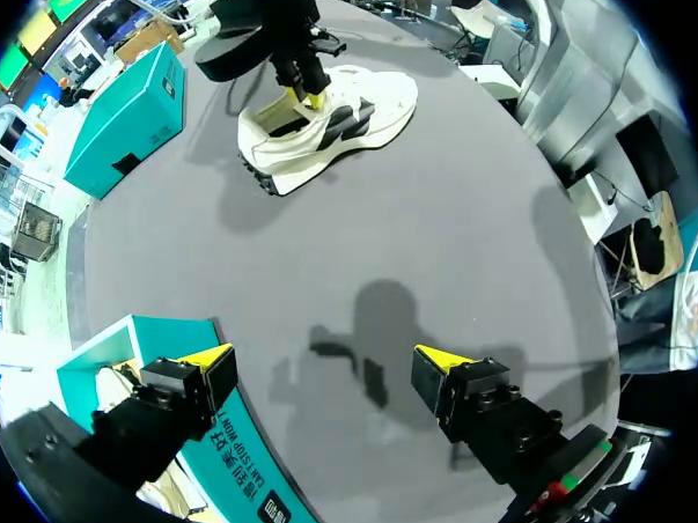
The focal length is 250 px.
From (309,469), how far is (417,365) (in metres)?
0.27

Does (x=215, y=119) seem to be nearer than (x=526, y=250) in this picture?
No

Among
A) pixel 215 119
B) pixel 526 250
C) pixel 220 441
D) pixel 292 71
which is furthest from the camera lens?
pixel 215 119

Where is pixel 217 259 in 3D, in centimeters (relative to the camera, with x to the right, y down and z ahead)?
(-18.0, -0.2, 30.2)

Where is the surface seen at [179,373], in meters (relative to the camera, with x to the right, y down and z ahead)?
(-0.053, 0.036, 0.058)

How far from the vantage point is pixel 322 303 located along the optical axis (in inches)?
11.17

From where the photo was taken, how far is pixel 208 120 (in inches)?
14.52

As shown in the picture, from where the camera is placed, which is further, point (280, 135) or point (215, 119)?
point (215, 119)

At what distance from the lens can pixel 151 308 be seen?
0.29 m

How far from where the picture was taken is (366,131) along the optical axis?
0.30m

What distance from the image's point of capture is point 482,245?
0.953ft

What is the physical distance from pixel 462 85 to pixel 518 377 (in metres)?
0.53

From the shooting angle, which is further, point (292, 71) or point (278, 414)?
point (278, 414)

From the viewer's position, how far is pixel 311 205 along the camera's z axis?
31.3 cm

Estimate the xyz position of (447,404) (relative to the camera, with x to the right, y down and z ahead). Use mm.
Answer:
(36, 51, 72)

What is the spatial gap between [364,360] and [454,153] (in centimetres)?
31.8

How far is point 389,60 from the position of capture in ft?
1.26

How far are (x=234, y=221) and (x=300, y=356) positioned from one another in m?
0.20

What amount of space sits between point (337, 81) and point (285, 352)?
0.36m

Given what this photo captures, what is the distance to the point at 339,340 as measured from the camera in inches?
10.75

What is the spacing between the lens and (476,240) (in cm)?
29.2

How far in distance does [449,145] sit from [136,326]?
0.45m

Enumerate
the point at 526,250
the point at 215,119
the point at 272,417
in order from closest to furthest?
1. the point at 272,417
2. the point at 526,250
3. the point at 215,119
